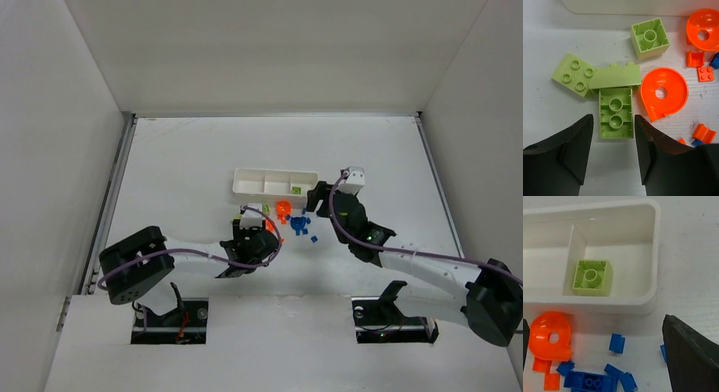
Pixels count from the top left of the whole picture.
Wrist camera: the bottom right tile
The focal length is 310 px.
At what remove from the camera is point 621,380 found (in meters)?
0.270

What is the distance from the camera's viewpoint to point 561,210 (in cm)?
29.0

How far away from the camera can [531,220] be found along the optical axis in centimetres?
30.8

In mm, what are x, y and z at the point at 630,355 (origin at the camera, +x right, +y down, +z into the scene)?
(8, 57, 291)

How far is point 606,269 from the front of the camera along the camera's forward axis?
0.962 ft

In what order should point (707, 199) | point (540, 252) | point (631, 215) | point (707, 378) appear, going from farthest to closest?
point (540, 252) > point (707, 199) > point (631, 215) > point (707, 378)

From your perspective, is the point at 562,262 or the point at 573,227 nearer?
the point at 573,227

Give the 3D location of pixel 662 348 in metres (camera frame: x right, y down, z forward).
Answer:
(0.035, 0.047, 0.271)

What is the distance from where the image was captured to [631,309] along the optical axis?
0.278m

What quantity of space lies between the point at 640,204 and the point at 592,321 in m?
0.123

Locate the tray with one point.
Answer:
(534, 294)

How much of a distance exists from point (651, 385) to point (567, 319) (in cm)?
10.7

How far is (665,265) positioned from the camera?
31.1cm

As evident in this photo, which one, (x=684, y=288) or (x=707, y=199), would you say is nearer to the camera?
(x=684, y=288)

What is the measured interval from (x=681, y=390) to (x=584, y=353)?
0.197m

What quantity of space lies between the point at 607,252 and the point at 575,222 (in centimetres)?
4.9

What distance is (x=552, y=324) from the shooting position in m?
0.305

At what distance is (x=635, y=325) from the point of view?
0.980 feet
